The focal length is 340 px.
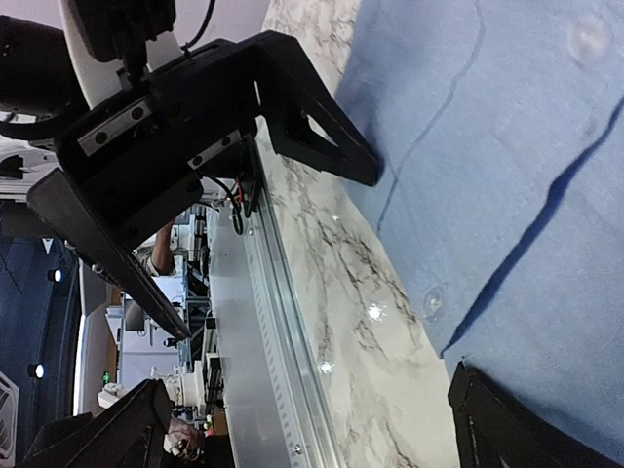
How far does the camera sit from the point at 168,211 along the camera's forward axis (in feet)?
0.528

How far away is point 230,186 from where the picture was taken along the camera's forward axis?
501 mm

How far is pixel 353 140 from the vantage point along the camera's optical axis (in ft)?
0.429

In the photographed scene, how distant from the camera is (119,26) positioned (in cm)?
8.8

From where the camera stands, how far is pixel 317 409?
0.773 ft

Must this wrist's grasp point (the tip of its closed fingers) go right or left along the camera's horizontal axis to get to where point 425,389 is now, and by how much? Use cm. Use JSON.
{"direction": "right", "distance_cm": 5.4}

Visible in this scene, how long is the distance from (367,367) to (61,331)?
490.2 centimetres

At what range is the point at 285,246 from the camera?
322 millimetres

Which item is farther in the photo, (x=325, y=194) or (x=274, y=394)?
(x=274, y=394)

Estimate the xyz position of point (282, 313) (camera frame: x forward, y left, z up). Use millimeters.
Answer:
(323, 21, -80)

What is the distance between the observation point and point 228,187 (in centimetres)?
49.2

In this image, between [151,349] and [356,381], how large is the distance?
3639 millimetres

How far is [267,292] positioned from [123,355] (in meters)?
3.545

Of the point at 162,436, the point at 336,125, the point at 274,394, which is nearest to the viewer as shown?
the point at 162,436

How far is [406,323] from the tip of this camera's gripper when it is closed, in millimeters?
76

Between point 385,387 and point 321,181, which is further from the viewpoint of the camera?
point 321,181

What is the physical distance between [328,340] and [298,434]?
118 mm

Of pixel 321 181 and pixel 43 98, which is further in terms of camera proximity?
pixel 321 181

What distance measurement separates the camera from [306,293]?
0.879 feet

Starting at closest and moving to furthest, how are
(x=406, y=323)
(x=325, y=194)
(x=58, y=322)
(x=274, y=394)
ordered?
(x=406, y=323) < (x=325, y=194) < (x=274, y=394) < (x=58, y=322)

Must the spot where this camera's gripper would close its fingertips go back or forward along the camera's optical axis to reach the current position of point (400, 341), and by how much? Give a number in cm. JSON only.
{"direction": "forward", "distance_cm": 6.1}

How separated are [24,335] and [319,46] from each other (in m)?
4.824

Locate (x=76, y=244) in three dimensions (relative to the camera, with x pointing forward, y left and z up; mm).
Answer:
(94, 75, -4)

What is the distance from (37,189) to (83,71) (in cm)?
5.4

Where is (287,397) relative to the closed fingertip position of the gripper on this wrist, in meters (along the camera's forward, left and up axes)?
(0.205, 0.017, -0.108)

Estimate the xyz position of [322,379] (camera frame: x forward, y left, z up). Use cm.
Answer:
(23.2, -1.4, -10.9)

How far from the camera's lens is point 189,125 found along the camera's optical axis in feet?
0.503
